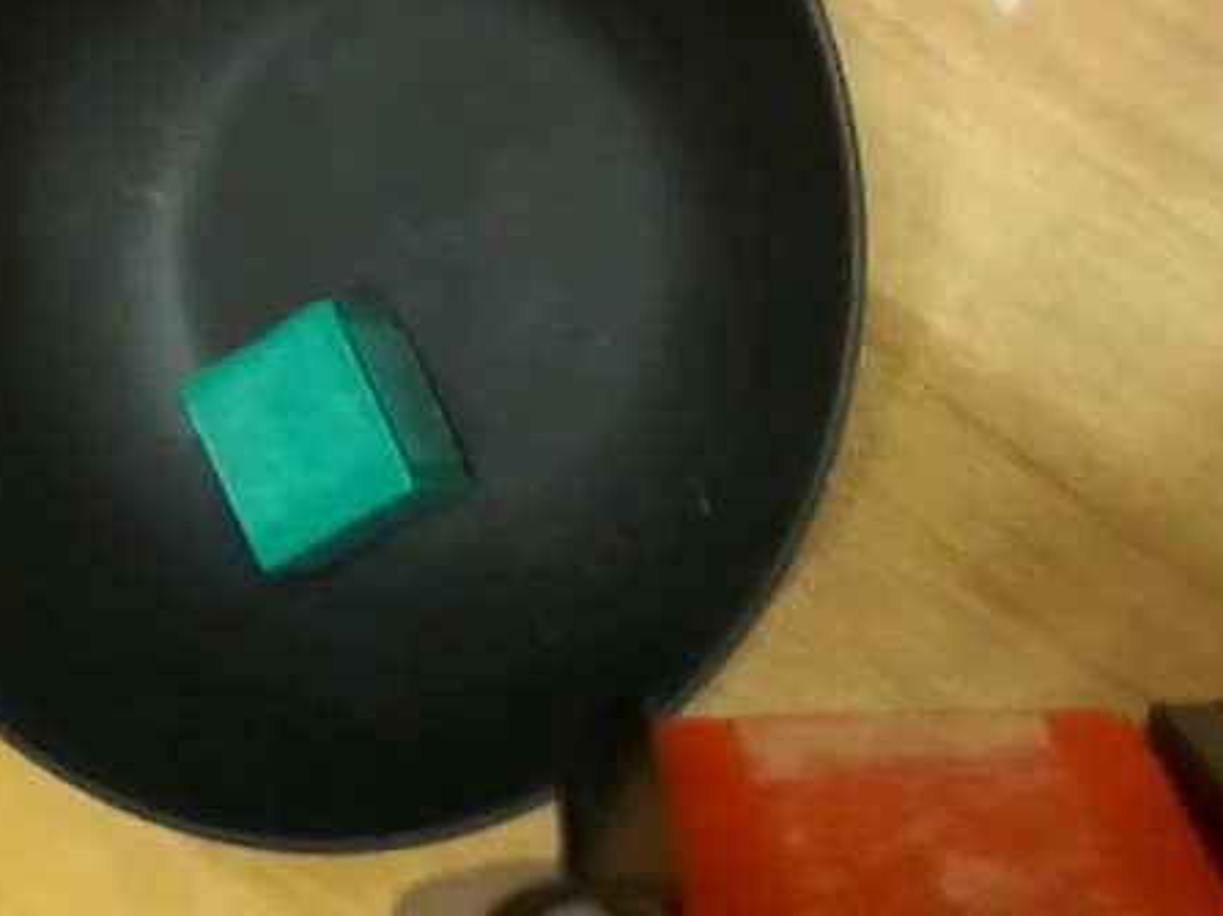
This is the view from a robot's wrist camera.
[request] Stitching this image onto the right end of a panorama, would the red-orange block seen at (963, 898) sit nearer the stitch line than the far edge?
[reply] no
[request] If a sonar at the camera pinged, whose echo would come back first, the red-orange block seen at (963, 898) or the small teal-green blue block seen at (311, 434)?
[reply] the red-orange block
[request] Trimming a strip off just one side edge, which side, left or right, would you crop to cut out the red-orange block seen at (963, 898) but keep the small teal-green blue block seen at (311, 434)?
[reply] right
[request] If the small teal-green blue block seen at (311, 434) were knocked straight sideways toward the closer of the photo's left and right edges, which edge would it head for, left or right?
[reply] left
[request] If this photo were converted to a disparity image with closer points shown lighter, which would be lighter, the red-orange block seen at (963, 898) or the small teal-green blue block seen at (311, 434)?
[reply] the red-orange block
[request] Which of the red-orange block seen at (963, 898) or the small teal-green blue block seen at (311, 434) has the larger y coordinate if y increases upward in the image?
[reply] the small teal-green blue block
